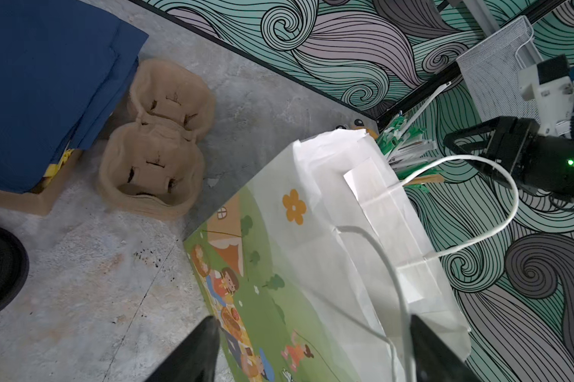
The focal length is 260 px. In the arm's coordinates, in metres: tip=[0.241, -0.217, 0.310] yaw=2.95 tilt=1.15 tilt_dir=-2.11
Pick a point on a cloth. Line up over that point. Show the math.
Cloth: at (43, 61)
Where the gripper would land: (148, 347)
Error right in the picture ≈ -0.193 m
Error up in the picture ≈ 0.253 m
Picture right, in the arm's axes = (cos(yaw), sin(yaw)) = (cos(2.95), sin(2.95)) = (-0.982, 0.190)
Picture up, in the arm's axes = (-sin(yaw), cos(yaw)) = (-0.190, -0.982)
Move = error right × picture right + error up × picture up = -0.193 × (-0.982, 0.190) + 0.253 × (-0.190, -0.982) = (0.141, -0.285) m
Target = tip + move = (0.241, -0.217) + (0.141, -0.285) = (0.382, -0.502) m
Length of the move = √(0.141² + (-0.285)²) = 0.318 m
Already lined up (within 0.02 m)? 0.318 ≥ 0.02, so no
